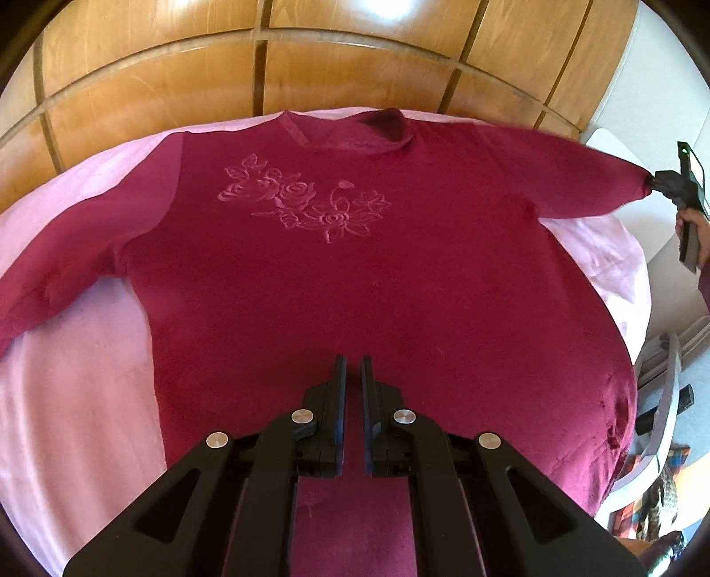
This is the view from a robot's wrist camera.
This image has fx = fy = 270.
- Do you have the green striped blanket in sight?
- no
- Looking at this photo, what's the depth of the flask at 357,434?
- not in this picture
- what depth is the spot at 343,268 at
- 17.2 centimetres
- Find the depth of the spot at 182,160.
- 18.9 centimetres
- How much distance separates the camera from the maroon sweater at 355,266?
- 17.4 centimetres
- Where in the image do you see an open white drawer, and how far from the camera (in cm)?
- no open white drawer in view
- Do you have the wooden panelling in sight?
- yes
